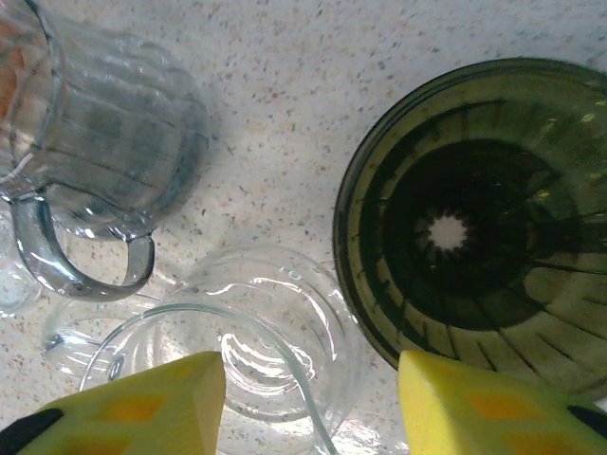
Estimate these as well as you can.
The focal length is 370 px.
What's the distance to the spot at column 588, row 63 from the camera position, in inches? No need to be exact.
7 in
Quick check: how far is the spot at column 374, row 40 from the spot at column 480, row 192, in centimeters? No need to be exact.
10 cm
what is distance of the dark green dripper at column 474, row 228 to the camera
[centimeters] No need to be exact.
18 cm
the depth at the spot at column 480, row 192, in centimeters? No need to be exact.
17 cm
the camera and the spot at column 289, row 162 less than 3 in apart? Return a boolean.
false
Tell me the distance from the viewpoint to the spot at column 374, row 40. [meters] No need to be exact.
0.20 m
